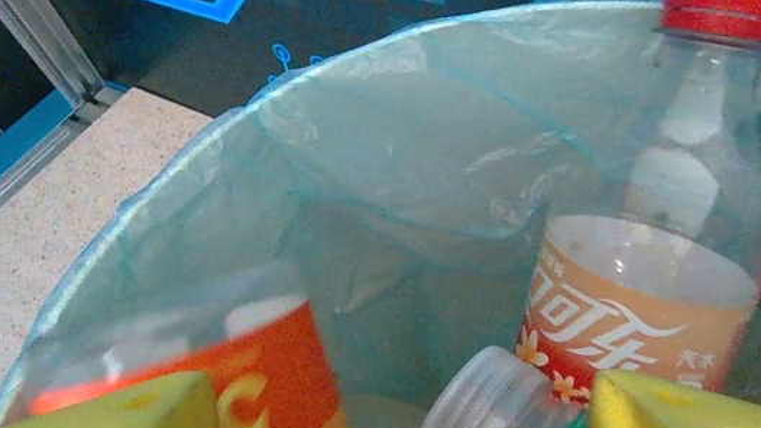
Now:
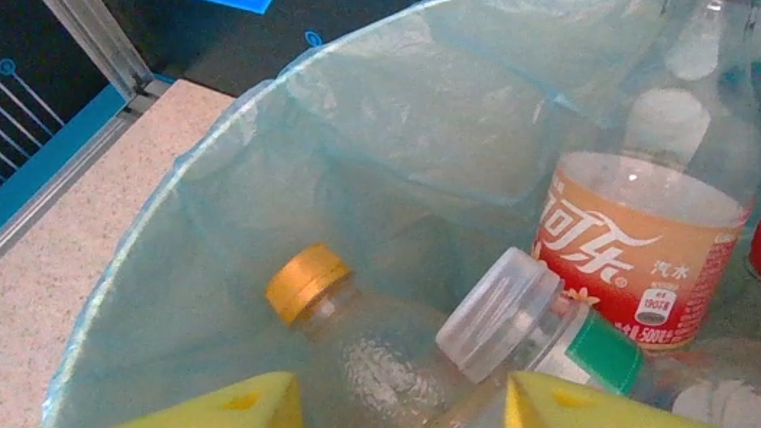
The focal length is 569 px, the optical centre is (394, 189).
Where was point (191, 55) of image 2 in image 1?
[147, 64]
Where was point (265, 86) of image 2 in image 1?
[233, 114]
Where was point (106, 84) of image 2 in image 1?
[51, 90]
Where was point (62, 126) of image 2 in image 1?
[0, 134]
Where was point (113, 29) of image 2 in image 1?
[62, 31]
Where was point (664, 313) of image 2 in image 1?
hidden
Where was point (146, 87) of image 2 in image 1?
[96, 95]
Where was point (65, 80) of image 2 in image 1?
[6, 84]
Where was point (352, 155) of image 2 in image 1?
[333, 197]
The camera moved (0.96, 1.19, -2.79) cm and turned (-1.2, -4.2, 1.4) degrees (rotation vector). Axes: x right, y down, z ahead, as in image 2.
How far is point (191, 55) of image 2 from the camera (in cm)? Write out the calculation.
Same point in image 1: (147, 64)
Lens distortion: small
With the camera's turn undone = (147, 64) rotated by (1.2, 4.2, -1.4) degrees = (191, 61)
Shift in y = 61 − 55 = 6 px, too small to triangulate
Depth ≈ 62.8 cm
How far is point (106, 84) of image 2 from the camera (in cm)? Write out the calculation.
Same point in image 1: (51, 90)
Lens distortion: small
With the camera's turn undone = (51, 90) rotated by (1.2, 4.2, -1.4) degrees = (102, 90)
Shift in y = 90 − 84 = 6 px, too small to triangulate
Depth ≈ 72.1 cm
